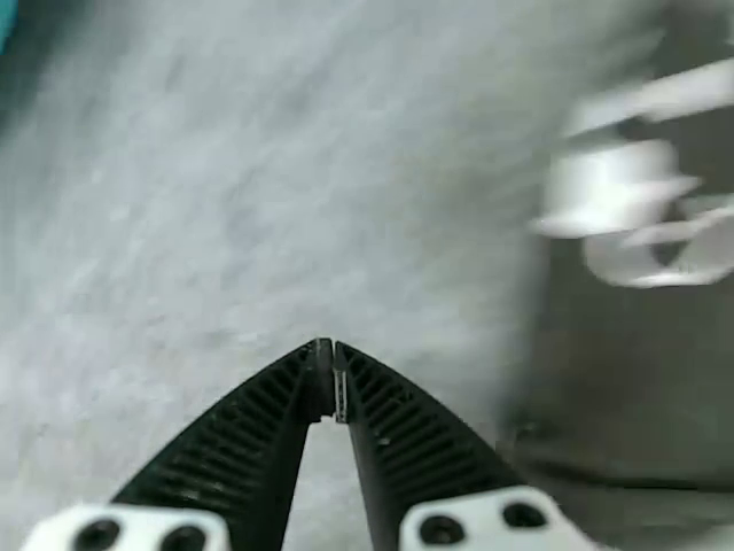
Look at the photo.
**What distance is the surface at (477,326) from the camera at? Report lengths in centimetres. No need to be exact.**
It's about 18 centimetres away.

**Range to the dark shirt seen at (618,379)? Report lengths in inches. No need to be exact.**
7 inches from the camera.

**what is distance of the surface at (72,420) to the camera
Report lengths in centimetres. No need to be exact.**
I'd say 19 centimetres.

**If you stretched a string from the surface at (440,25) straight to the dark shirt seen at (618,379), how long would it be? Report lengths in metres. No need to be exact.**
Straight line: 0.13 metres.

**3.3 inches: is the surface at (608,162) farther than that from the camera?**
yes

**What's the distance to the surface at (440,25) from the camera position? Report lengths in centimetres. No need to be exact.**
Close to 15 centimetres.

